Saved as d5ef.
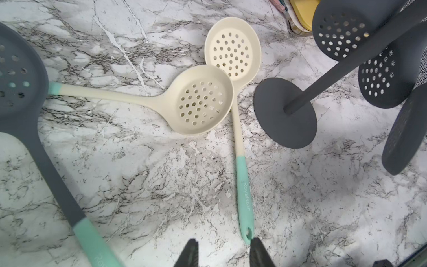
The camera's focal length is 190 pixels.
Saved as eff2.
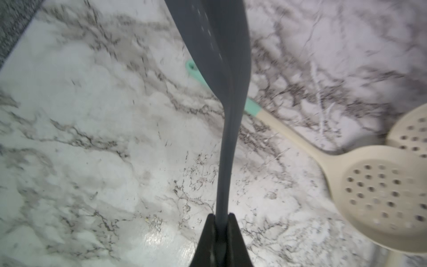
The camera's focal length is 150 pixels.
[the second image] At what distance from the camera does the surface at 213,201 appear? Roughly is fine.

17 centimetres

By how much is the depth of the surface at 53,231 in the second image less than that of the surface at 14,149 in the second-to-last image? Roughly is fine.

5 centimetres

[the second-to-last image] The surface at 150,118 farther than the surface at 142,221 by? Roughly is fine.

5 centimetres

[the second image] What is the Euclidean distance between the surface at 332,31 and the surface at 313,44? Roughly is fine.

4 centimetres

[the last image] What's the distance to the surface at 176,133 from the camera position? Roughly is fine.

18 centimetres

